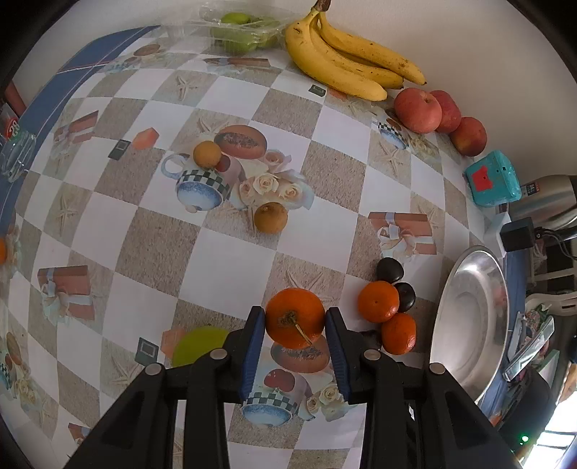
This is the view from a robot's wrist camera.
Prompt: Suppose the image is rotated 180 degrees. Which of the small brown fruit at x=271, y=217 or the orange at x=377, y=302 would end up nearer the top edge?
Response: the orange

Prompt: Sweeping your gaze up the frame from its lower edge, which would you notice first, the small brown fruit at x=271, y=217 or the orange at x=377, y=302?
Response: the orange

Prompt: If the photo were rotated 180 degrees, which side of the orange at x=377, y=302 would the green fruit at x=203, y=339 be on, left or right?
Response: right

Prompt: Say someone nudges the orange at x=377, y=302 straight away from the middle of the picture. Would it slide left or right?
Response: right

